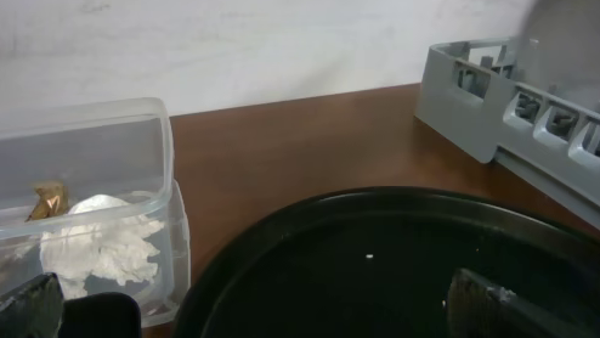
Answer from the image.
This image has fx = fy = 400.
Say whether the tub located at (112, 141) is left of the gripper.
yes
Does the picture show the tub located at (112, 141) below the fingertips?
no
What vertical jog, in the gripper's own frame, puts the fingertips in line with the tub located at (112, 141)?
9.4 cm down
